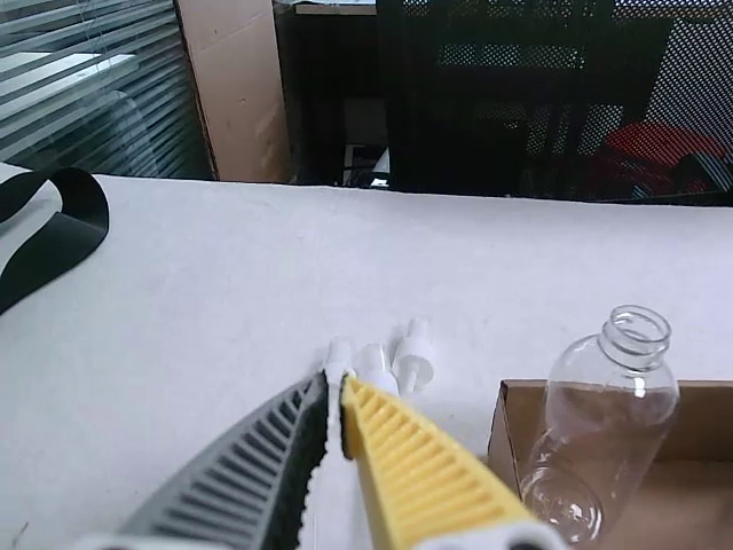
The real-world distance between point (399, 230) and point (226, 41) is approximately 49.6 inches.
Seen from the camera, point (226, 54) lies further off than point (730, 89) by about 33.5 inches.
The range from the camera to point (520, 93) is 26.2 inches.
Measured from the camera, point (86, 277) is 16.1 inches away.
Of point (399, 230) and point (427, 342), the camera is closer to point (427, 342).
